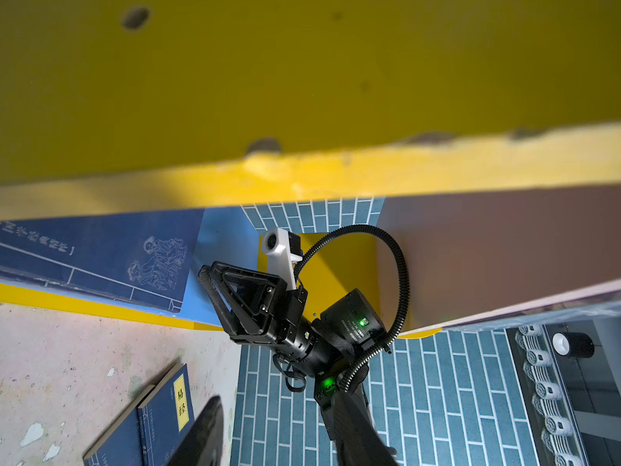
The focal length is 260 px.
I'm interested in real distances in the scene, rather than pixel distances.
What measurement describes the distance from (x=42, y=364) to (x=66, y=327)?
4.1 centimetres

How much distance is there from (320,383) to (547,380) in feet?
2.755

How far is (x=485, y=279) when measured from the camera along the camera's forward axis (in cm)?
16.3

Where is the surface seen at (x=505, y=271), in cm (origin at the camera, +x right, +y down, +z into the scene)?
(9.7, 1.9, 14.5)

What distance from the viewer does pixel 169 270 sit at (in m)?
0.217

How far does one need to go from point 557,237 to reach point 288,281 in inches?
8.78

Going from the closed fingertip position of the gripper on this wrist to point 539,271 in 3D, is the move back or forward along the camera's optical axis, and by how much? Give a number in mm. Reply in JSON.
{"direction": "forward", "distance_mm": 34}

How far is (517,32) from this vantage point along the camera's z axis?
41 millimetres

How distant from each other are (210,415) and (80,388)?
13.68 inches

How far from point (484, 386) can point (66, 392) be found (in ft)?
3.203

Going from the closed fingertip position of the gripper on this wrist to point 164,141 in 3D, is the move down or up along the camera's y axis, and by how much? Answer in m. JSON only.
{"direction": "up", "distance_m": 0.072}

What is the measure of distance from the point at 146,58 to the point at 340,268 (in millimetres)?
506

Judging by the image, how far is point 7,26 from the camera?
57 millimetres

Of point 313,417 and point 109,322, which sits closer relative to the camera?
point 109,322

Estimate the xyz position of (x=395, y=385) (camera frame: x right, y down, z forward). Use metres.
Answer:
(0.254, 0.438, 0.806)

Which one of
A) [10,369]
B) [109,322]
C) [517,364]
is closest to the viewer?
[10,369]

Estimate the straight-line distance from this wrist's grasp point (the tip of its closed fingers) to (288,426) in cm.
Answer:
85.6

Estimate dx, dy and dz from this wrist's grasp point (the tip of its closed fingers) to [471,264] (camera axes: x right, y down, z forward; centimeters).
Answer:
(11.3, -3.9, 9.0)

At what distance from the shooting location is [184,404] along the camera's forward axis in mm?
455

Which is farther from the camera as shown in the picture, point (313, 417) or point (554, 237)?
point (313, 417)

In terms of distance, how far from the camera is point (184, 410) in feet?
1.496

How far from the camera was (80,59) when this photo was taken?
5.1 cm

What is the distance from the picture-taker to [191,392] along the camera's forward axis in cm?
52.0

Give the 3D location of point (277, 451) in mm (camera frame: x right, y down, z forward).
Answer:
(-103, 625, 749)

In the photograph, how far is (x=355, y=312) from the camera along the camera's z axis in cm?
28.3

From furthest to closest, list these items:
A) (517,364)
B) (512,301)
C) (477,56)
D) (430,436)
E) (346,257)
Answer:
(517,364), (430,436), (346,257), (512,301), (477,56)

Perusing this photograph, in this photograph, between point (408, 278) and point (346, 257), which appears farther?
point (346, 257)
